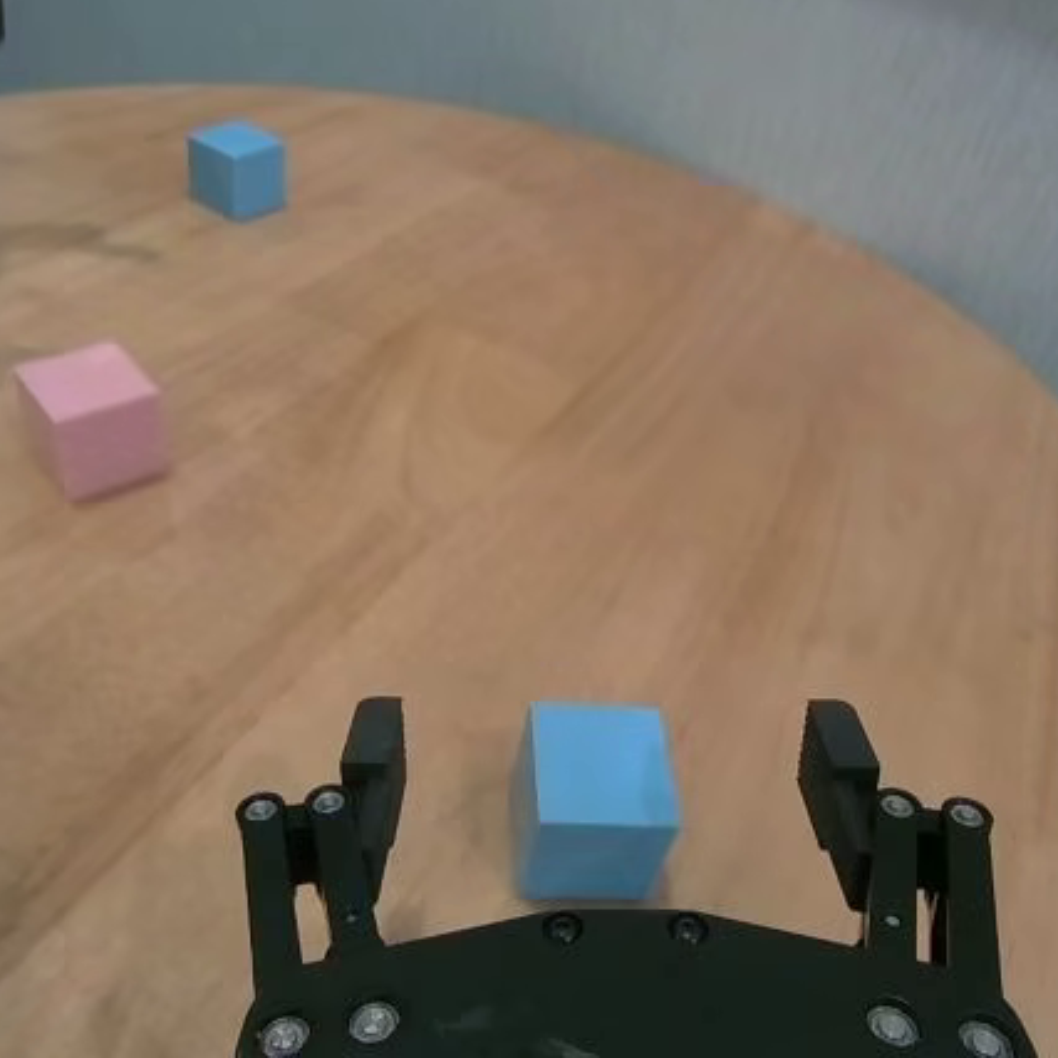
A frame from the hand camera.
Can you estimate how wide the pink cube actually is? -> Best guess: 3.7 centimetres.
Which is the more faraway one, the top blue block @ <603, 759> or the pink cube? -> The pink cube is more distant.
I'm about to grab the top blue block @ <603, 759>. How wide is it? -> I'd put it at 2.9 centimetres.
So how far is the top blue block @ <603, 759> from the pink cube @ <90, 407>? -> Roughly 17.1 centimetres in a straight line.
